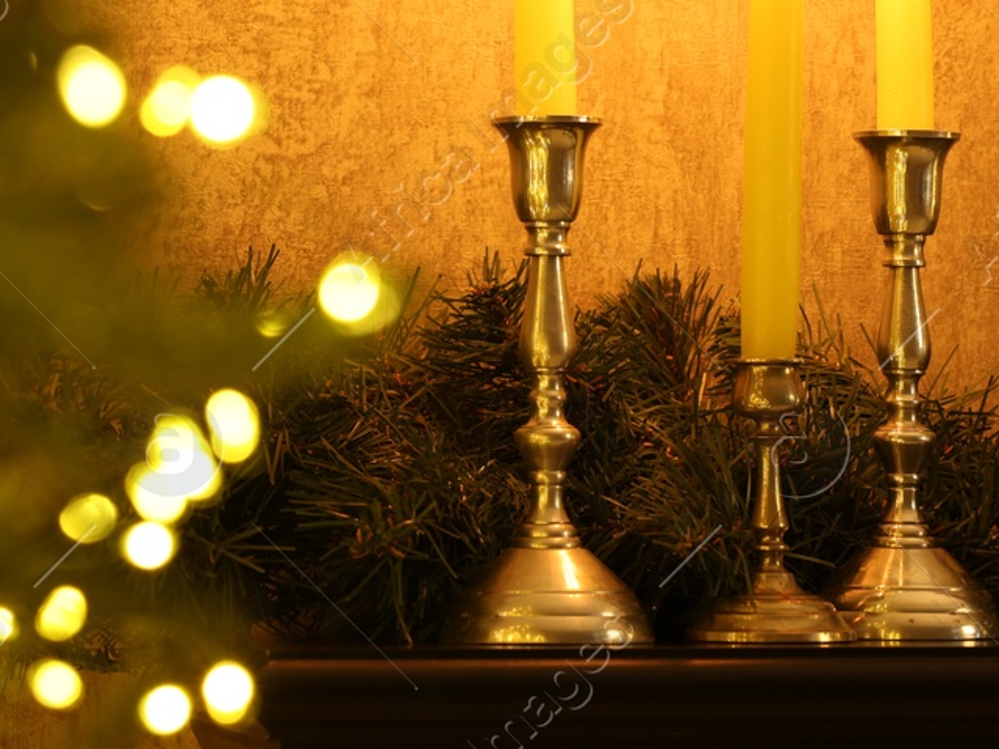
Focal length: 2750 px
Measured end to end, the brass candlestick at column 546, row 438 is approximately 20.9 cm.
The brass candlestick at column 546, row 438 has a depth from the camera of 113.0 cm.
